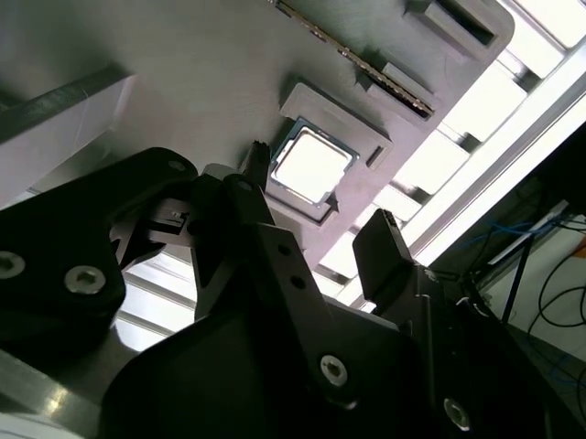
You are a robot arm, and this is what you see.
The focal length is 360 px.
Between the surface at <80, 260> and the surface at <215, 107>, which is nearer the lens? The surface at <80, 260>
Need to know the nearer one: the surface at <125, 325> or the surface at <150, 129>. The surface at <150, 129>
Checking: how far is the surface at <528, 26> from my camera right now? About 6.6 in
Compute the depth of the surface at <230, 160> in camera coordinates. About 7.8 in
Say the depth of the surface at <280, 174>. About 7.4 in
